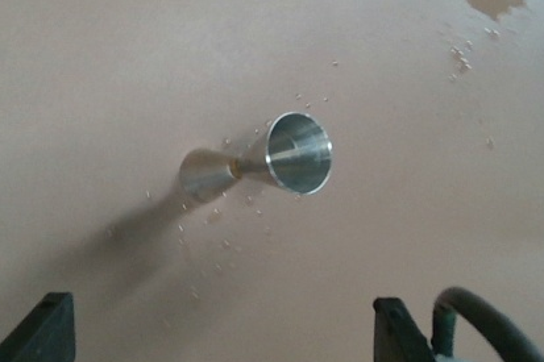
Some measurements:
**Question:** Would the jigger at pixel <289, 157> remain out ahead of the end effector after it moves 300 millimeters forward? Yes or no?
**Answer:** no

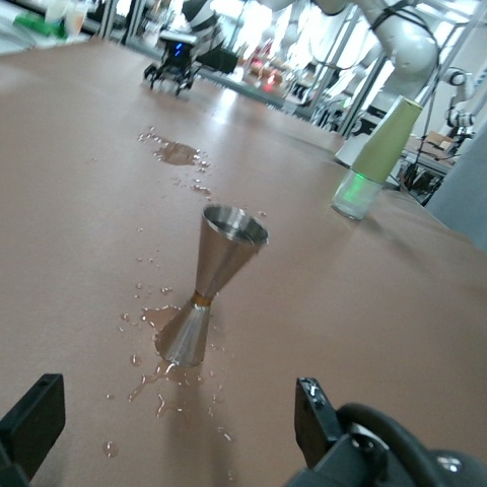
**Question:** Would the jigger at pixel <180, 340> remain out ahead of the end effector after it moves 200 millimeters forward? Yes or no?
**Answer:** no

